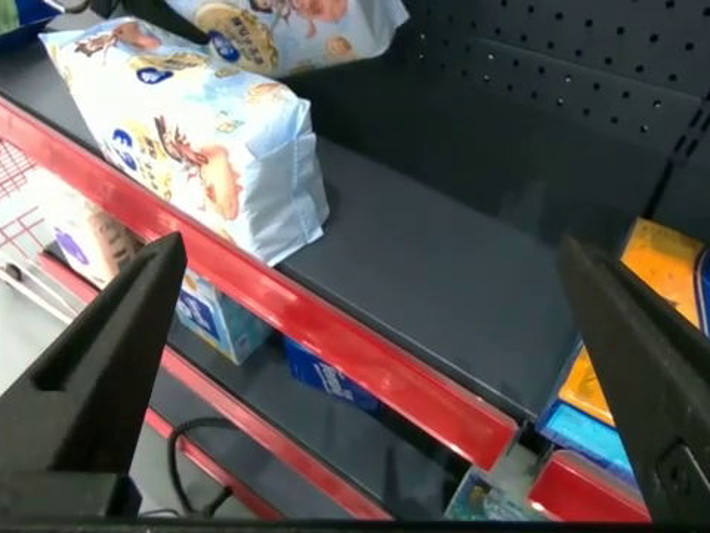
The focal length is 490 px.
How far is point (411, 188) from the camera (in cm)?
39.3
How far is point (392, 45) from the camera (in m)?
0.515
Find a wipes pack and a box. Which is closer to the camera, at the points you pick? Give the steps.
Wipes pack: pixel (200, 126), depth ~ 28.5 cm
Box: pixel (216, 317), depth ~ 66.5 cm
Compare the depths: 28.5 < 66.5
Closer to the camera: wipes pack
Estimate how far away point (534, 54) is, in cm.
42.6
